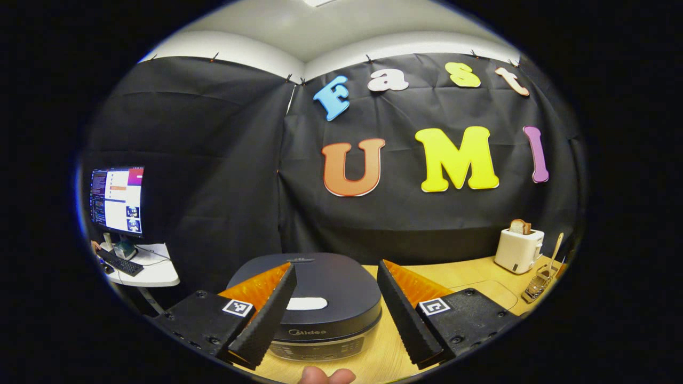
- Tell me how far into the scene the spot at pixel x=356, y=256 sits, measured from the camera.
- 71.1 cm
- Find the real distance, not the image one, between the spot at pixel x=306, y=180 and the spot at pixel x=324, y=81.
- 77.8 cm
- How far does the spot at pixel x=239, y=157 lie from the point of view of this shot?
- 77.2 cm
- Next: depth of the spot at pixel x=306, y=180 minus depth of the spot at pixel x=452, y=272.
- 40.1 cm
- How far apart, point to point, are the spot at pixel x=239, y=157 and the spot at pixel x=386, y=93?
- 85.9 cm
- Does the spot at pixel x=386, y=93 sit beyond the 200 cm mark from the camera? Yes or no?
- No
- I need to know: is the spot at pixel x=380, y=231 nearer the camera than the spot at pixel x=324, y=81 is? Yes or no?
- Yes
